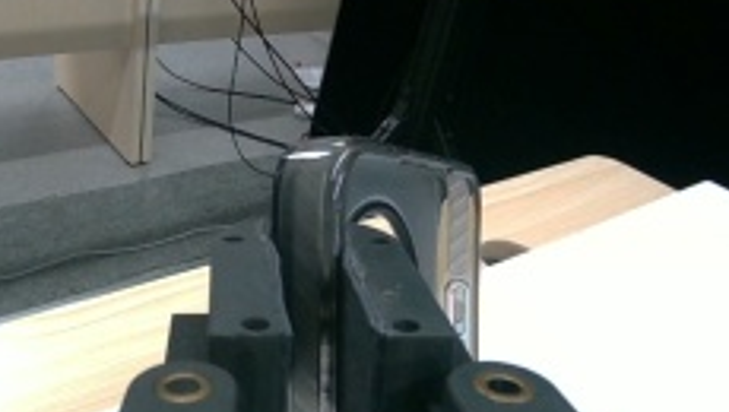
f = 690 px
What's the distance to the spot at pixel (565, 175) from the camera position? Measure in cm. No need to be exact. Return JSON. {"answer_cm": 67}
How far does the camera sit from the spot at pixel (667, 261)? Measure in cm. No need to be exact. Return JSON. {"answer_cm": 53}
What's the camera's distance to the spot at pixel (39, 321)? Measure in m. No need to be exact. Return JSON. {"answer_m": 0.37}
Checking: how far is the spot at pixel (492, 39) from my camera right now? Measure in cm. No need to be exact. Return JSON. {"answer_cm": 144}
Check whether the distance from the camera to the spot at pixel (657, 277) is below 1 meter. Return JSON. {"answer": true}
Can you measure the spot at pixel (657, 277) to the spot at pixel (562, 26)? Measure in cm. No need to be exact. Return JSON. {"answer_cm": 92}
